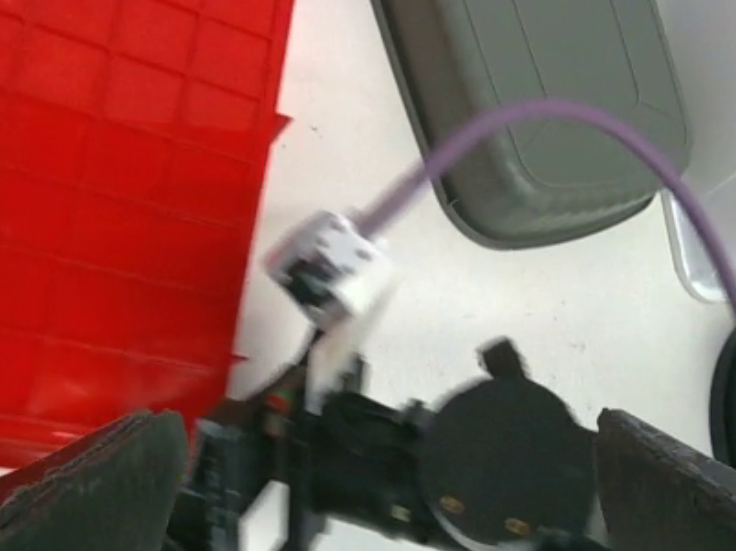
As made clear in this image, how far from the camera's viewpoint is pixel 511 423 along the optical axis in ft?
0.753

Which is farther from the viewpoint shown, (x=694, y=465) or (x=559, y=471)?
(x=559, y=471)

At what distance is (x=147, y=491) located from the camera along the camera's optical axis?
0.131 meters

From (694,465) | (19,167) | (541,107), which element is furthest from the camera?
(541,107)

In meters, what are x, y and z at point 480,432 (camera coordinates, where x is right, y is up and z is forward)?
(0.037, -0.051, 0.230)

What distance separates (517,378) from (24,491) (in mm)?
170

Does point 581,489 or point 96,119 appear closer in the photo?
point 581,489

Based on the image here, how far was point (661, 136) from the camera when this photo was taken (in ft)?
1.917

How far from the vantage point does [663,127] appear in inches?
23.08

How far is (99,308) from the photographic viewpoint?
35.2 cm

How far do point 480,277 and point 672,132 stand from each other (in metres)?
0.206

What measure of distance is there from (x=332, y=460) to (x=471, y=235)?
11.41 inches

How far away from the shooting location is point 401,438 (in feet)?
0.970

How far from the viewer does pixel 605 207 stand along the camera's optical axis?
55.6 cm

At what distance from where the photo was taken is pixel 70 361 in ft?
1.121

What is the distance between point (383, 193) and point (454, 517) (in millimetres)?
333

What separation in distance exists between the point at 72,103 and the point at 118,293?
3.84 inches

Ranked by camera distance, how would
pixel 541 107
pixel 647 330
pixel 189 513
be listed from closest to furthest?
1. pixel 189 513
2. pixel 541 107
3. pixel 647 330

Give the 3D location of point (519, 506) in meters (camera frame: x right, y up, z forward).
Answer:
(0.047, -0.072, 0.218)

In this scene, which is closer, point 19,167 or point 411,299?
point 19,167

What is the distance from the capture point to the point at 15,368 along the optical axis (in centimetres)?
33.1

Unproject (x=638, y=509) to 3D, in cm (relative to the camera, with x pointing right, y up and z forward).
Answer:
(4.6, -4.0, 11.8)

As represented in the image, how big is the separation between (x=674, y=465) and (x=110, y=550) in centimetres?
8.9
